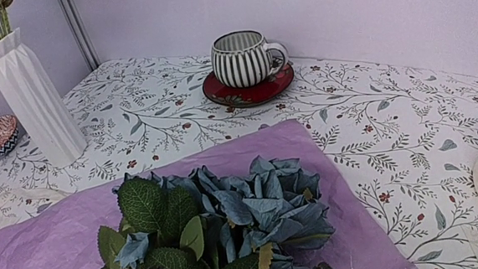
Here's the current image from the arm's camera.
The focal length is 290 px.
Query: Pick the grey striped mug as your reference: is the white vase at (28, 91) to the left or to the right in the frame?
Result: left
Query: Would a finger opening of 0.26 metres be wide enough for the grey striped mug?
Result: Yes.
